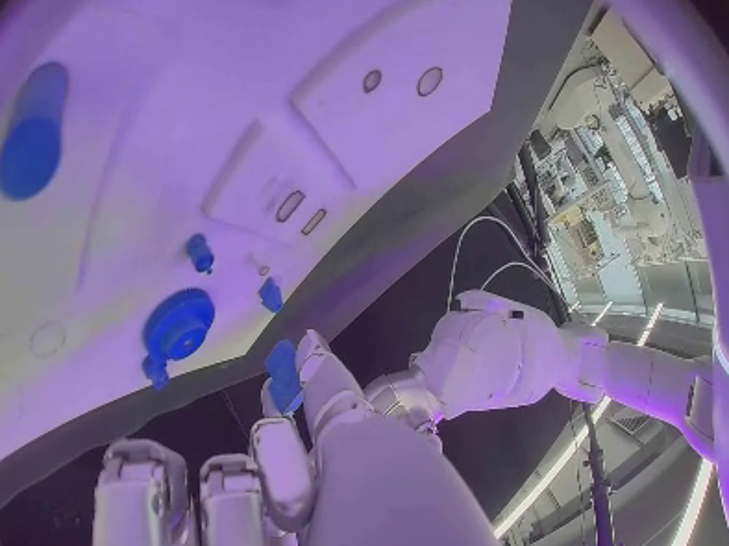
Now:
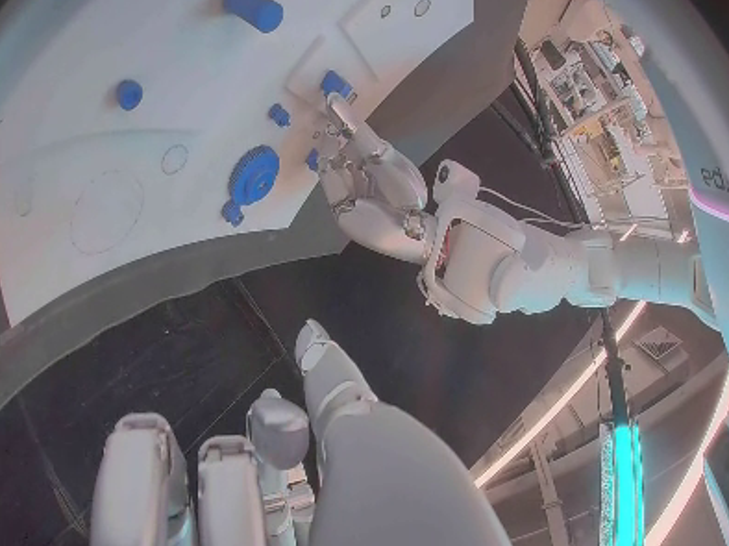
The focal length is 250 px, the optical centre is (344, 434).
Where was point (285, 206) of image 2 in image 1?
[236, 339]
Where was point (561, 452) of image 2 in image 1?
[538, 534]
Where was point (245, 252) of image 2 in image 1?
[190, 385]
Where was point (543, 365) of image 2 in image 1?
[521, 466]
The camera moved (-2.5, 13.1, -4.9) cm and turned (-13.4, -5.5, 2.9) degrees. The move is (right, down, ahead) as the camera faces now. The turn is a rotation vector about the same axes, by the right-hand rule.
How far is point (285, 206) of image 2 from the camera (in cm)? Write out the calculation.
Match in image 1: (236, 339)
Lens distortion: too large to triangulate
Depth ≈ 33.0 cm
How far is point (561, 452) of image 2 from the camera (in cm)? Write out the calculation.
Match in image 1: (538, 534)
Lens distortion: too large to triangulate
Depth ≈ 255.2 cm
